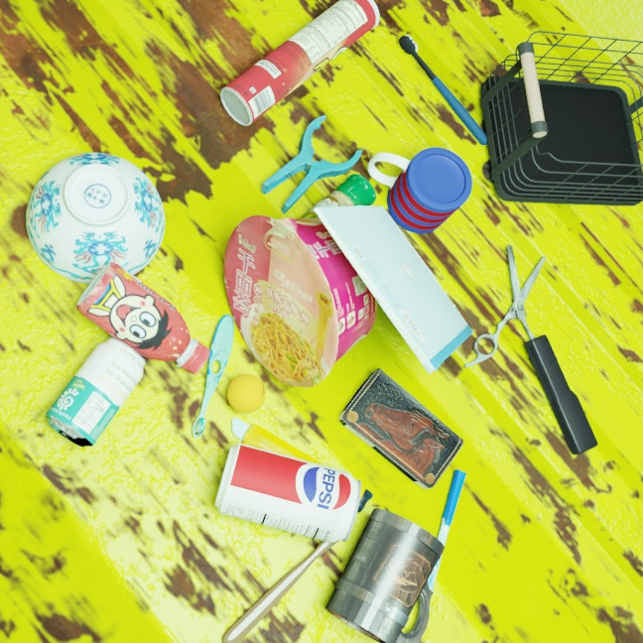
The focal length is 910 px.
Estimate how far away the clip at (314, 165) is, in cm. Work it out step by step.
Edge pixels: (325, 119), (262, 184)
True size parallel to the image plane ≈ 10.2 cm
Size in pixels = √((325 - 262)² + (184 - 119)²) = 91 px
Depth = focal length · true size / size in pixels = 910 · 10.2 / 91 = 102.0 cm
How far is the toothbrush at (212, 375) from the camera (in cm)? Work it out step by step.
Edge pixels: (229, 314), (198, 438)
True size parallel to the image plane ≈ 13.2 cm
Size in pixels = √((229 - 198)² + (438 - 314)²) = 128 px
Depth = focal length · true size / size in pixels = 910 · 13.2 / 128 = 93.8 cm
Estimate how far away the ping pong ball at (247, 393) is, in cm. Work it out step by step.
Edge pixels: (225, 394), (265, 394)
True size parallel to the image plane ≈ 4.1 cm
Size in pixels = 265 - 225 = 40 px
Depth = focal length · true size / size in pixels = 910 · 4.1 / 40 = 93.3 cm
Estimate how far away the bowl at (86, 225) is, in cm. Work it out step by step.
Edge pixels: (25, 218), (165, 218)
True size parallel to the image plane ≈ 14.3 cm
Size in pixels = 165 - 25 = 140 px
Depth = focal length · true size / size in pixels = 910 · 14.3 / 140 = 93.0 cm
